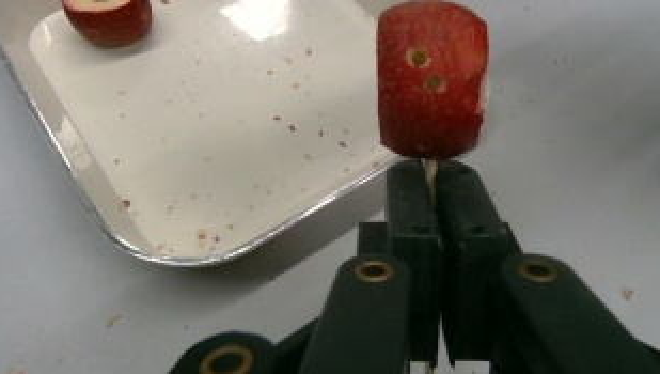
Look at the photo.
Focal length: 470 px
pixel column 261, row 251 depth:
6 in
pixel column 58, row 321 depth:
5 in
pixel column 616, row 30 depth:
10 in
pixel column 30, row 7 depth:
7 in
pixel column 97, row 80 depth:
7 in
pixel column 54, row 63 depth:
7 in
